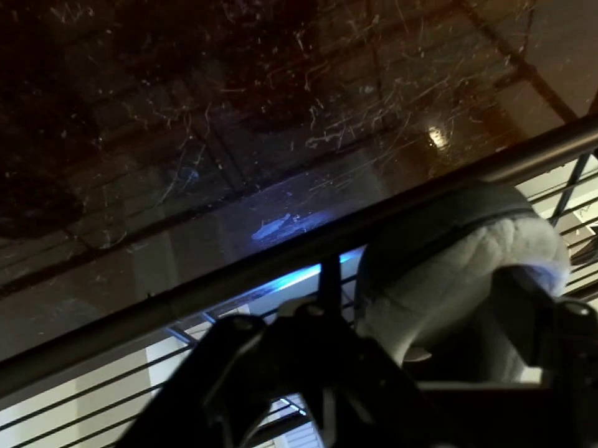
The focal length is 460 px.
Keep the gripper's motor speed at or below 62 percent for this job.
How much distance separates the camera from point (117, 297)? around 44.4 cm
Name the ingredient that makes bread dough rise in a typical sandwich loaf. Yeast
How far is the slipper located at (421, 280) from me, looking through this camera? around 17.2 cm
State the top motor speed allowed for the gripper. The gripper's motor speed may go up to 62 percent.
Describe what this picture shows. A tilted close-up shows a soft, pale grey slipper-like item by a dark wire rack, with a glossy dark brown surface covered in dust and hairs and a black gripper in front.
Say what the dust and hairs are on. The glossy dark brown surface
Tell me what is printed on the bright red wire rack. The wire rack is dark rather than bright red, and no print can be seen on it.
